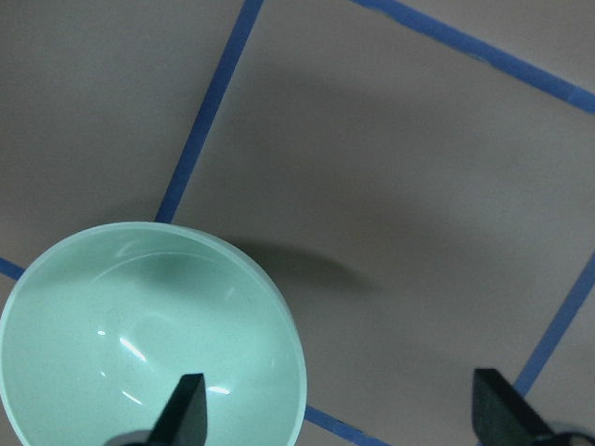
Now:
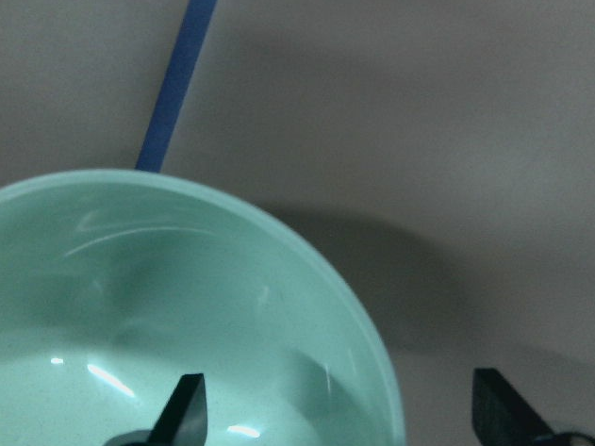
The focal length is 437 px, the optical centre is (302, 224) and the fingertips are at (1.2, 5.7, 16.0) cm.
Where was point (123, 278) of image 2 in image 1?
[145, 284]
